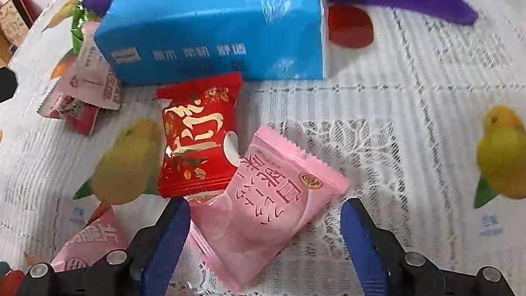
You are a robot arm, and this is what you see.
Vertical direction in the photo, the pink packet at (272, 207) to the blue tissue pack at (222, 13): up.
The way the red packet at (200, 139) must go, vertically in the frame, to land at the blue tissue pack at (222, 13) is up.
